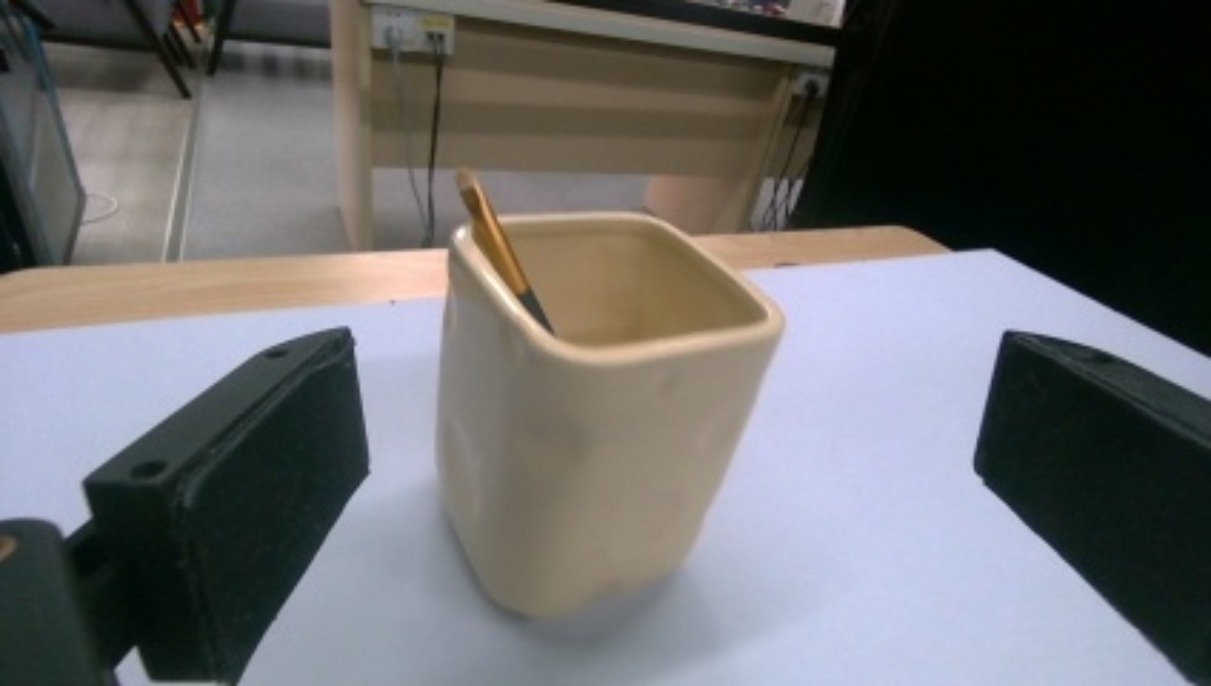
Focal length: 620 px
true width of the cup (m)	0.101
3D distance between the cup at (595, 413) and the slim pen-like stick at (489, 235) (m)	0.071
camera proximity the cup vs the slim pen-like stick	cup
